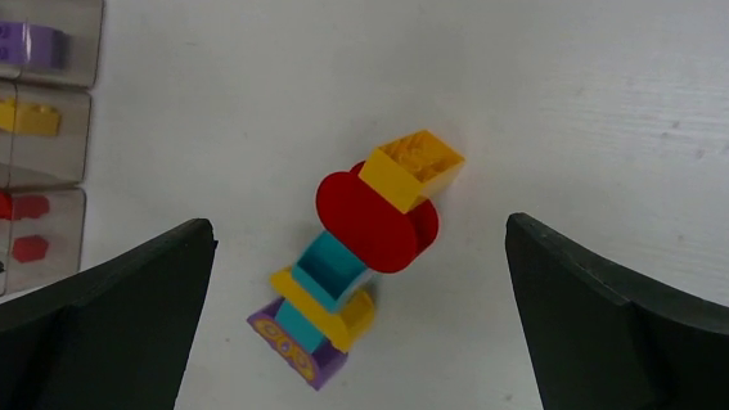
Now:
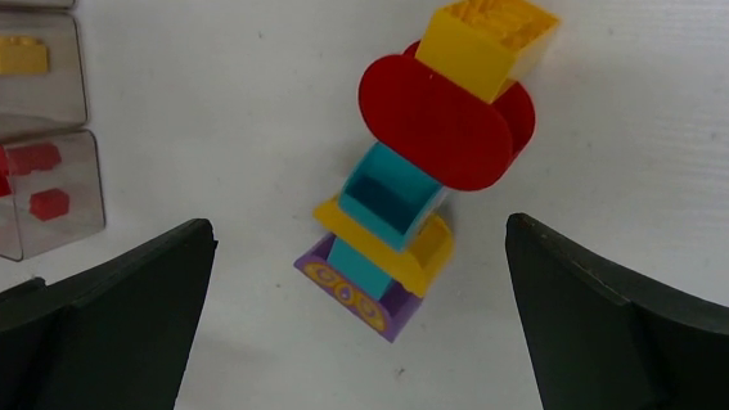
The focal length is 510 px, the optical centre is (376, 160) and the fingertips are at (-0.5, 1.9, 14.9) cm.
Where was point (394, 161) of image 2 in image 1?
[336, 245]
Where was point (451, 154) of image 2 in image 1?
[376, 246]
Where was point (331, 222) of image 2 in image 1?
[281, 288]
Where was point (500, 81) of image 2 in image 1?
[412, 199]
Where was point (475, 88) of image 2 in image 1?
[395, 202]
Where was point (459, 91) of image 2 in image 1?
[385, 203]
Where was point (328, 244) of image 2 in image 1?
[277, 305]
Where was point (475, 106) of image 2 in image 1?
[394, 214]
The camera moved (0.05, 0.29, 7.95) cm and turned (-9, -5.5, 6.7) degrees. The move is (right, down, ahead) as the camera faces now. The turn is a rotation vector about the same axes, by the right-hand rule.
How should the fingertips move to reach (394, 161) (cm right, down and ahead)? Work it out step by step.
Same point in image 1: (336, 245)
Lens distortion: small
Corrected for the turn = (336, 245) rotated by (9, 5.5, -6.7) degrees = (391, 165)
Parallax in y = 165 - 161 = 4 px, too small to triangulate
Estimated depth ≈ 19.9 cm
Right of the camera = (x - centre x) · depth / focal length = (394 - 376) · 19.9 / 510 = 0.7 cm
Down from the camera = (y - centre y) · depth / focal length = (161 - 160) · 19.9 / 510 = 0.0 cm
Offset = (right, down, depth) - fingertips = (0.7, 0.0, 19.9) - (-0.5, 1.9, 14.9) = (1.2, -1.9, 5.0) cm
Between the fingers? no
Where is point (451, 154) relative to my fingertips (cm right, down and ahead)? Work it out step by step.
Same point in image 1: (376, 246)
Lens distortion: small
Corrected for the turn = (376, 246) rotated by (9, 5.5, -6.7) degrees = (430, 162)
Parallax in x = 430 - 451 = -21 px
Pixels from centre = 430 - 376 = 54 px
Depth = (focal length · move right - pixels from centre · move ahead) / parallax = (510 · 0.05 - 54 · 7.95) / (-21) = (25.5 - 429.3) / (-21) = -403.8 / (-21) = 19.2 cm
Right of the camera = (x - centre x) · depth / focal length = (451 - 376) · 19.2 / 510 = 2.8 cm
Down from the camera = (y - centre y) · depth / focal length = (154 - 160) · 19.2 / 510 = -0.2 cm
Offset = (right, down, depth) - fingertips = (2.8, -0.2, 19.2) - (-0.5, 1.9, 14.9) = (3.3, -2.1, 4.3) cm
Between the fingers? no
